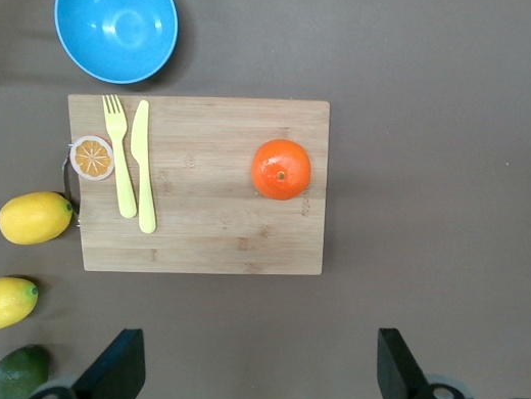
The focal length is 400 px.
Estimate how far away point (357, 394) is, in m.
0.61
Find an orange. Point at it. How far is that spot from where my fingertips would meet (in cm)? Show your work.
Where the fingertips would meet: at (262, 337), depth ≈ 16.4 cm
Orange: at (280, 163), depth ≈ 46.3 cm
Ahead = object depth − fingertip depth = 46.3 − 16.4 = 29.9 cm
Right of the fingertips ≈ 0.2 cm
Down from the fingertips ≈ -9.1 cm
Straight-line distance = √(ahead² + right² + down²) = √(29.9² + 0.2² + (-9.1)²) = 31.3 cm
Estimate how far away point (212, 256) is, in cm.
54.4
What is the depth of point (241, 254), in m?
0.54
